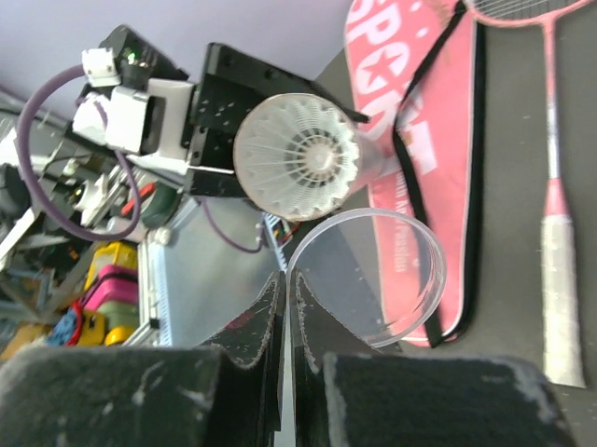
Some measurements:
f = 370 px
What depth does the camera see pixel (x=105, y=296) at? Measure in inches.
It's about 81.4 inches away.
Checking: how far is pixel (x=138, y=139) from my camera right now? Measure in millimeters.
The depth is 237 millimeters.
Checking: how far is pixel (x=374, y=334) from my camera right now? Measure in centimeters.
17.7 centimeters, roughly.
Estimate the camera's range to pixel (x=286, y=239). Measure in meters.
The camera is 0.653 meters from pixel (x=286, y=239).
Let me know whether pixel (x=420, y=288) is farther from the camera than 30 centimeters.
no
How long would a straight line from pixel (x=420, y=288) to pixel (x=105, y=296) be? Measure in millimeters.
Approximately 2251 millimeters.
